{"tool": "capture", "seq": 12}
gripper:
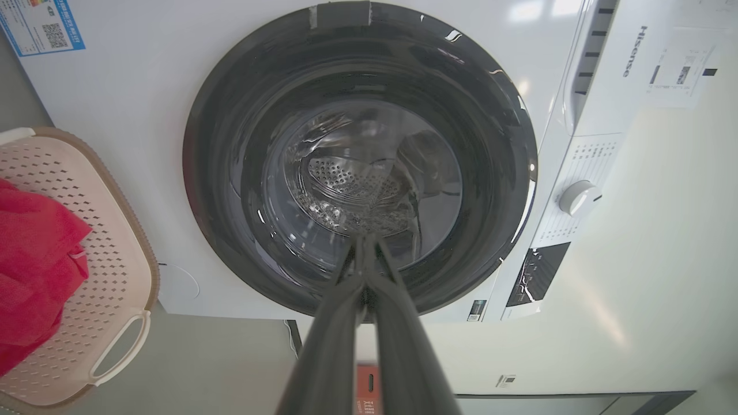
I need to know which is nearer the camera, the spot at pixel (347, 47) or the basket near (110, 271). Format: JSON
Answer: {"value": "spot at pixel (347, 47)"}
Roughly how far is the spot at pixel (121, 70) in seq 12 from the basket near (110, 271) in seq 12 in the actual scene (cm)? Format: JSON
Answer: {"value_cm": 26.7}
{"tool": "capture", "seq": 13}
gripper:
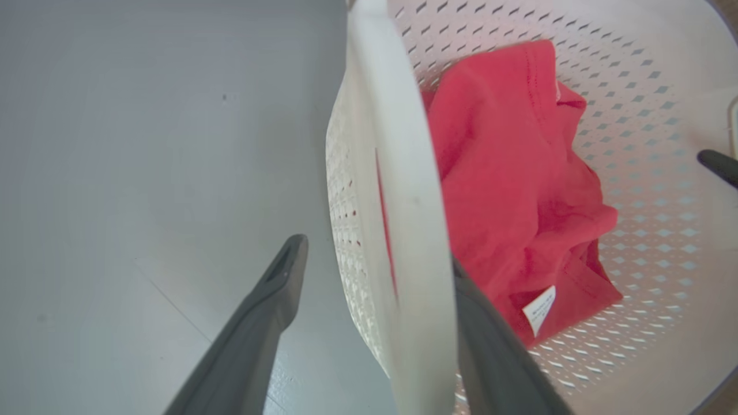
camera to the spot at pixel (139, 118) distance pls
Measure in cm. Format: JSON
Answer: {"value_cm": 15.4}
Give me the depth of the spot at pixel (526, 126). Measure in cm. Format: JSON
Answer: {"value_cm": 14.6}
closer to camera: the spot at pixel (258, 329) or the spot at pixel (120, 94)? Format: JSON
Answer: {"value": "spot at pixel (258, 329)"}
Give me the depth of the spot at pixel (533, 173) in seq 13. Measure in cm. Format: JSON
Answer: {"value_cm": 14.6}
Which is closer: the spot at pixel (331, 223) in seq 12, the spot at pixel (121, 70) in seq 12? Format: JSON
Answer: {"value": "spot at pixel (121, 70) in seq 12"}
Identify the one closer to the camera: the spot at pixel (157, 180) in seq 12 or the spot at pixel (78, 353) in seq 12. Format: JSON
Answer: {"value": "spot at pixel (78, 353) in seq 12"}
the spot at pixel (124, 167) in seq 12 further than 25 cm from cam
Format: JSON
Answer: {"value": true}
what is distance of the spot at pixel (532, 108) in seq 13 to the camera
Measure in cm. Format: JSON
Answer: {"value_cm": 15.0}
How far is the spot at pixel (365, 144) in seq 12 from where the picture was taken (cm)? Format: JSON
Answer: {"value_cm": 38.8}
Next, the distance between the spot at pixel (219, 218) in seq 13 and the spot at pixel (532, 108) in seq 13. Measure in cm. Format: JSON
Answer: {"value_cm": 18.9}
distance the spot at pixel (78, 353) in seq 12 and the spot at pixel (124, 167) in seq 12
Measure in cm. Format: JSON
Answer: {"value_cm": 23.9}
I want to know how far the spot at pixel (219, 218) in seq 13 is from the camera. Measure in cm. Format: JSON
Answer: {"value_cm": 16.7}
